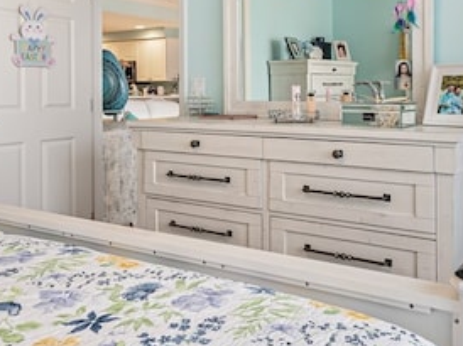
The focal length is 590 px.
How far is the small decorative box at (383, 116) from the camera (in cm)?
247.9
